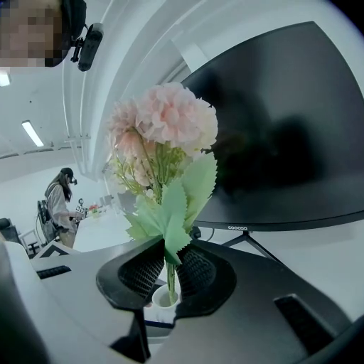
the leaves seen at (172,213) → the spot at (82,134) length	189 cm.
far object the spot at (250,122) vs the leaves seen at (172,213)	The spot at (250,122).
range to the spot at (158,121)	8 cm.
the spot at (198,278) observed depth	7 cm.
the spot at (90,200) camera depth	250 cm.
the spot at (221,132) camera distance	19 cm.
